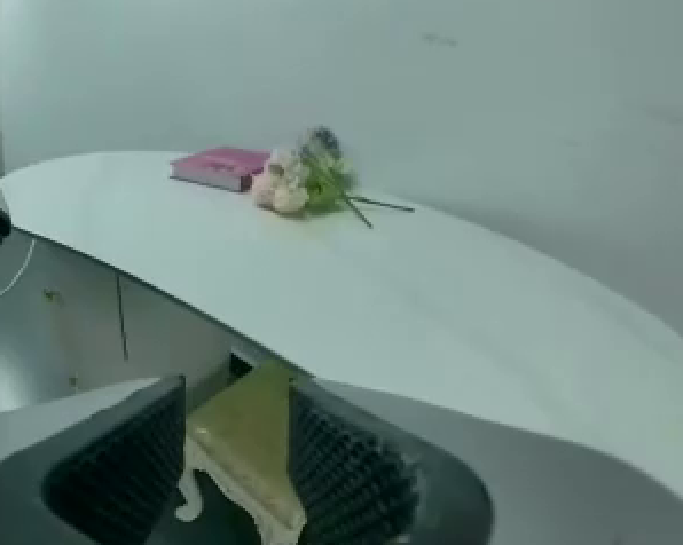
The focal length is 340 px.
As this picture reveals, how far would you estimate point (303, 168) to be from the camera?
0.525 m

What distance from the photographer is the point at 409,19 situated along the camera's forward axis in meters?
0.571

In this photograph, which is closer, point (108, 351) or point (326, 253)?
point (326, 253)

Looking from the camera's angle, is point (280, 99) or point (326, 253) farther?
point (280, 99)

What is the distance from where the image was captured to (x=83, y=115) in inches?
42.95

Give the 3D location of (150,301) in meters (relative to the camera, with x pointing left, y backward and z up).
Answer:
(0.305, -0.508, -0.056)

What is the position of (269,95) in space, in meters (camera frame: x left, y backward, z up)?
(0.157, -0.741, 0.421)

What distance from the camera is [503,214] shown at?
0.652 m

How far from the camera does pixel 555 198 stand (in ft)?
1.982

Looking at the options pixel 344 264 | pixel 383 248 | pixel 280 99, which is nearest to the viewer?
pixel 344 264

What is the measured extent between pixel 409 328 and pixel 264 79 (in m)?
0.692

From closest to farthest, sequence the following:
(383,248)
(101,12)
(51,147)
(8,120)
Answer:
(383,248), (101,12), (51,147), (8,120)

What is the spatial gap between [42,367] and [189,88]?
41.12 inches

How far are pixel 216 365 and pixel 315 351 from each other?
54.2cm

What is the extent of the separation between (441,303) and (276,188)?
28.9 centimetres

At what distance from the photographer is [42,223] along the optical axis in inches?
12.80

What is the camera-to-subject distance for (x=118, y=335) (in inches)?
20.01

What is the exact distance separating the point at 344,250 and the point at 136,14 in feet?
3.612

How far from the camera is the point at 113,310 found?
47.8 centimetres

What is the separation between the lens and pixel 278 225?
1.554ft

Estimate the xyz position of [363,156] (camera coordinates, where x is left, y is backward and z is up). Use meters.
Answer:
(-0.052, -0.717, 0.240)

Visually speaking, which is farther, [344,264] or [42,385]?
[42,385]

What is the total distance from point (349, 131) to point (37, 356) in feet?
4.024
